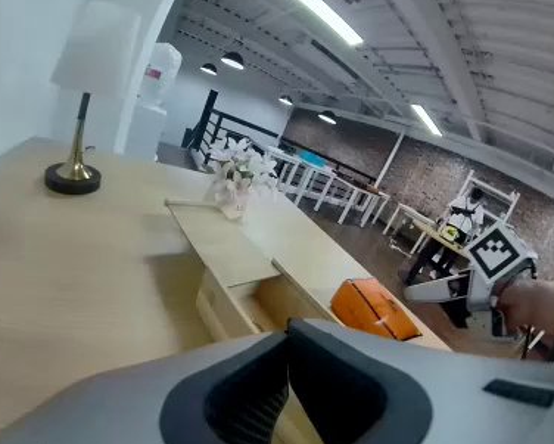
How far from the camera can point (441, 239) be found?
2163mm

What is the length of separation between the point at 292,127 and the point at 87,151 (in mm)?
4978

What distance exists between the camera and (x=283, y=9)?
236.6 cm

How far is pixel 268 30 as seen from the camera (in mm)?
3381

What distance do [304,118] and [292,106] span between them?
43.4 centimetres

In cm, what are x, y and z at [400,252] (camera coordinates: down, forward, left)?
(56.9, 365.9, -220.6)

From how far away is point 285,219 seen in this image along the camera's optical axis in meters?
0.764

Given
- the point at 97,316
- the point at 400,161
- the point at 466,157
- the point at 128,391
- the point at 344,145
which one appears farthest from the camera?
the point at 344,145

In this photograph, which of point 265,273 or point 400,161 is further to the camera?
point 400,161

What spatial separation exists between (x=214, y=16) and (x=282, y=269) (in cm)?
504.6

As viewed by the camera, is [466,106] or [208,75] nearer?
[466,106]

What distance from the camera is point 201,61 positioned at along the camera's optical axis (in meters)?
4.387

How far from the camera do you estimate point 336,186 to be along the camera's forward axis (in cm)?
443.2

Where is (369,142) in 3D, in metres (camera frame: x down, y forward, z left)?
(-1.868, 4.780, -2.150)

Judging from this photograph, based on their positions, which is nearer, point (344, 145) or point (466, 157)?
point (466, 157)

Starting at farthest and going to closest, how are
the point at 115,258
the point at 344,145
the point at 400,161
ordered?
the point at 344,145 > the point at 400,161 > the point at 115,258

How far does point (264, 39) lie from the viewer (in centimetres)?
365.0

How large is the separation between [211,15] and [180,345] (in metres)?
5.136

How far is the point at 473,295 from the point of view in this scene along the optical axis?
22.5cm

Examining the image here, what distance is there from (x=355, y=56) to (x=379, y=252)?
3279 millimetres

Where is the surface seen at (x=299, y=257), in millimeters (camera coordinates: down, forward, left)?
(91, 562, -58)

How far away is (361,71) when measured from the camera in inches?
129.17

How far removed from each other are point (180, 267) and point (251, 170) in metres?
0.270
